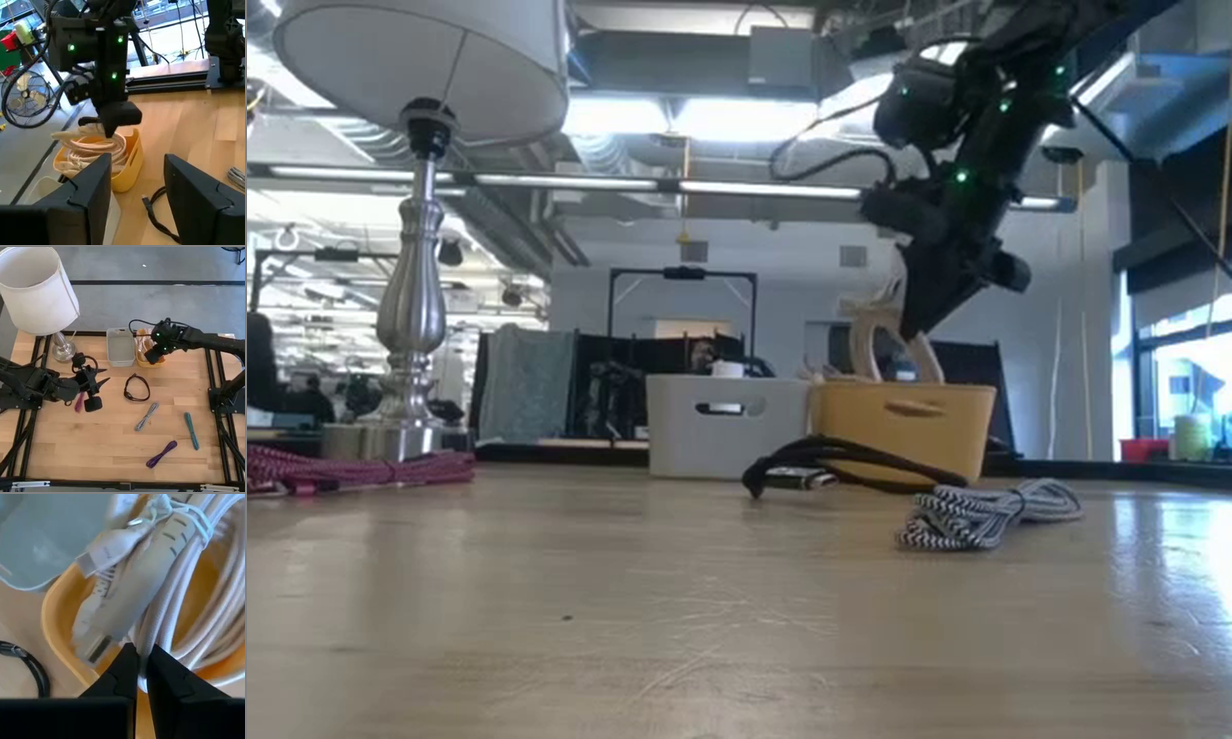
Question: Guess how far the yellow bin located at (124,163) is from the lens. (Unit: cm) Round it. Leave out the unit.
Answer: 48

